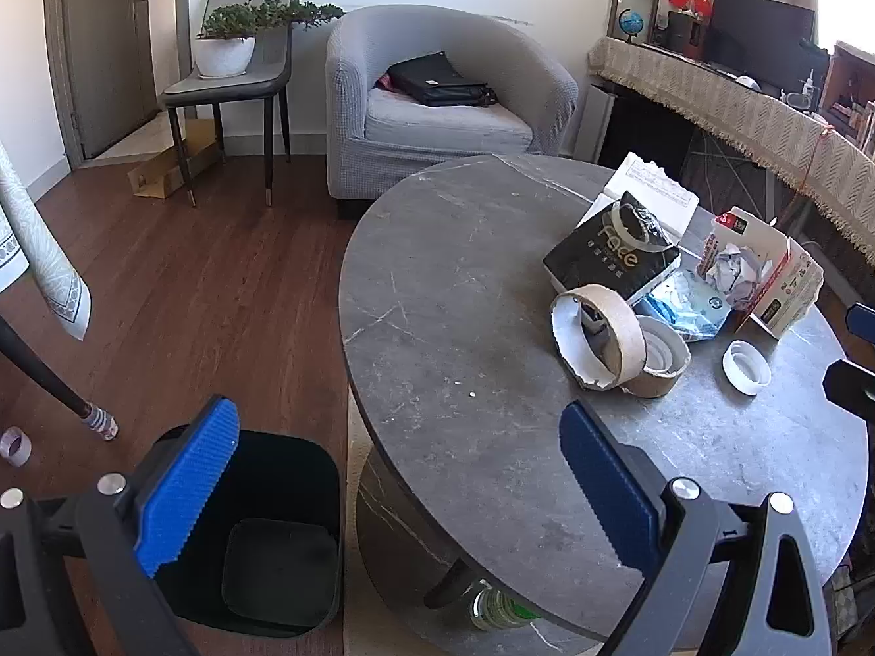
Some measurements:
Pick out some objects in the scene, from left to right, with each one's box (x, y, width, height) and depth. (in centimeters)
1. open cardboard box: [128, 119, 93, 80]; 147.1 cm
2. black trash bin: [155, 430, 187, 208]; 51.3 cm
3. gray armchair: [326, 5, 252, 195]; 104.2 cm
4. black bag: [387, 52, 110, 55]; 117.6 cm
5. black tissue box: [543, 193, 137, 112]; 20.7 cm
6. open cardboard box: [544, 152, 155, 154]; 26.2 cm
7. cardboard tape roll: [551, 284, 96, 107]; 16.1 cm
8. cardboard tape roll: [622, 316, 69, 82]; 19.2 cm
9. blue plastic packet: [635, 268, 96, 75]; 22.1 cm

